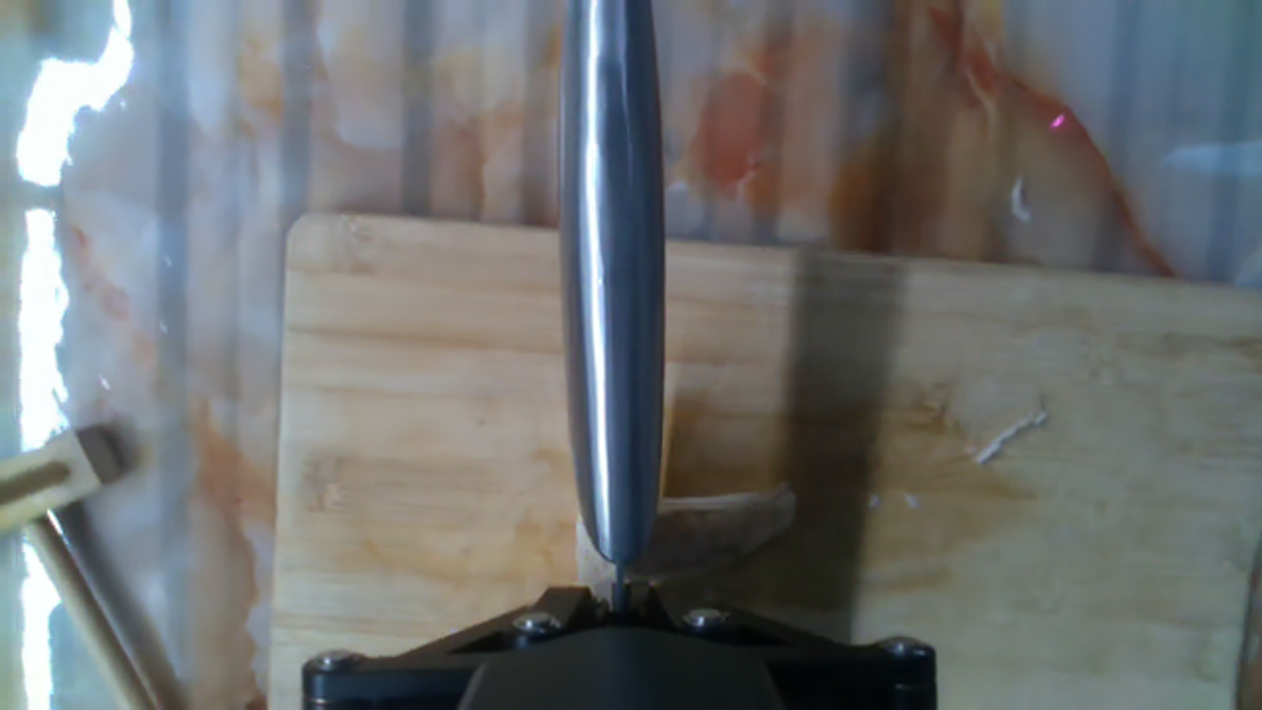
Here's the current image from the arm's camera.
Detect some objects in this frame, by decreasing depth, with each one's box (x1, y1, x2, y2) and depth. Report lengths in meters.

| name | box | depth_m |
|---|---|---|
| wooden cutting board | [270, 215, 1262, 710] | 0.302 |
| white food scrap | [946, 379, 1049, 463] | 0.299 |
| wooden utensil | [0, 428, 154, 710] | 0.291 |
| pale food piece | [576, 483, 797, 594] | 0.281 |

